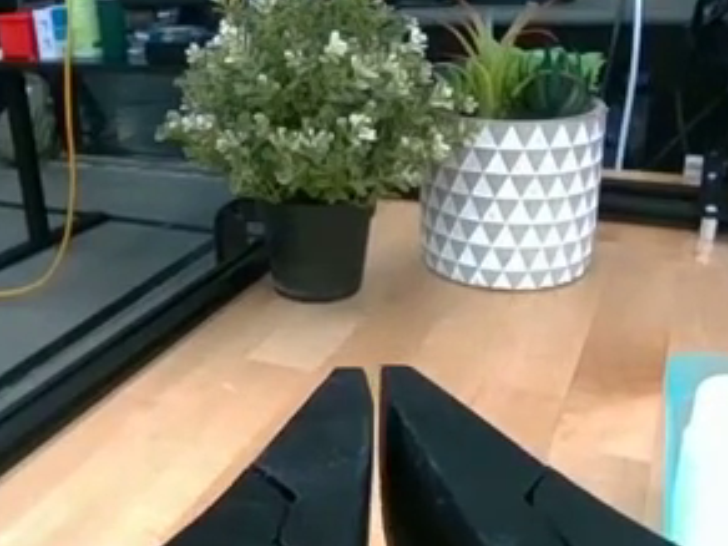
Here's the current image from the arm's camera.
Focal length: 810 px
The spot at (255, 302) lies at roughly 58.7 centimeters from the camera.
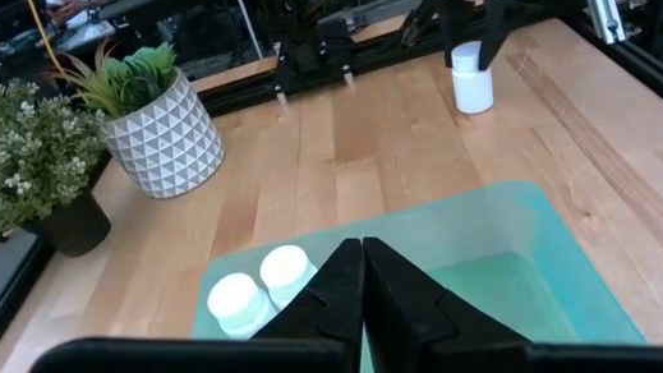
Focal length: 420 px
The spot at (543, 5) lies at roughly 60.6 centimeters from the camera.
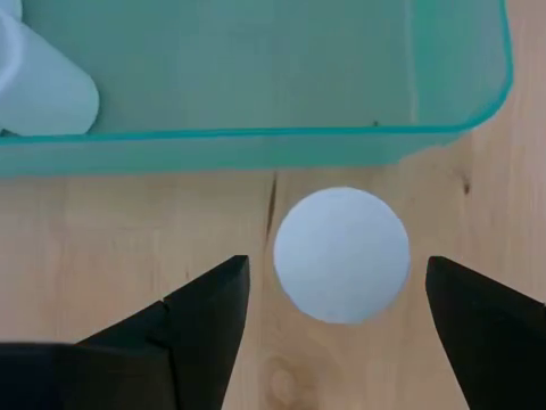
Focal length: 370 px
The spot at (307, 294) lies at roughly 9.3 centimeters from the camera.
